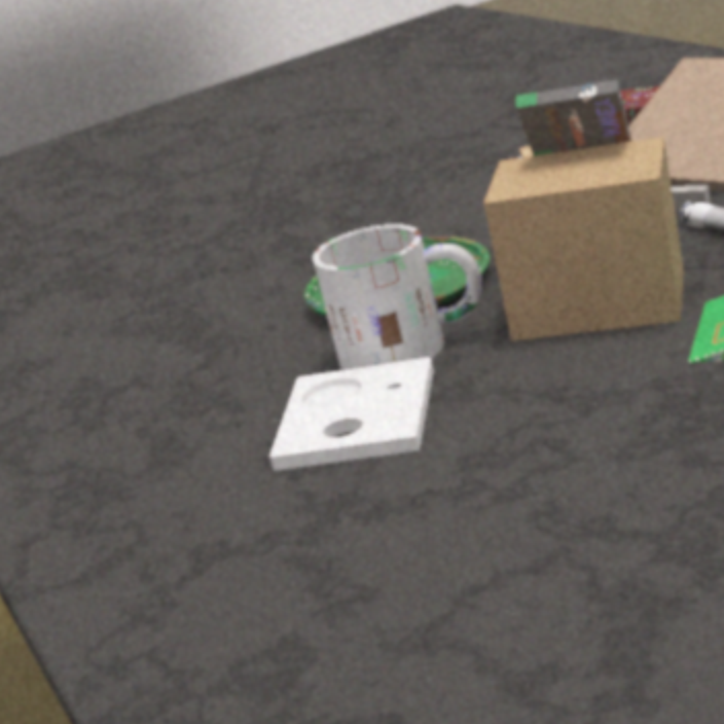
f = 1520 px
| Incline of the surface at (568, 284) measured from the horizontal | 90 deg |
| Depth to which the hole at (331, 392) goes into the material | 6mm |
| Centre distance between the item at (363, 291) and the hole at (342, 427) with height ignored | 130mm |
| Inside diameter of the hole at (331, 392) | 42mm |
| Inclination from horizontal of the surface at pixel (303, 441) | 1 deg |
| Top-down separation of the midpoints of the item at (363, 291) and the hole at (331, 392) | 81mm |
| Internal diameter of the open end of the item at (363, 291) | 69mm |
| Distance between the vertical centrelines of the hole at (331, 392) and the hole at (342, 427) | 57mm |
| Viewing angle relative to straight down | 66 deg |
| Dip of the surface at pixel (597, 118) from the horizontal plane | 57 deg |
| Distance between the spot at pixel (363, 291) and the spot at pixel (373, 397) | 77mm |
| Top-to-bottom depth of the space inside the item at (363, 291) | 78mm |
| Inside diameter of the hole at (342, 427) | 27mm |
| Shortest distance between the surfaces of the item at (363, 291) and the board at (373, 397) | 6mm |
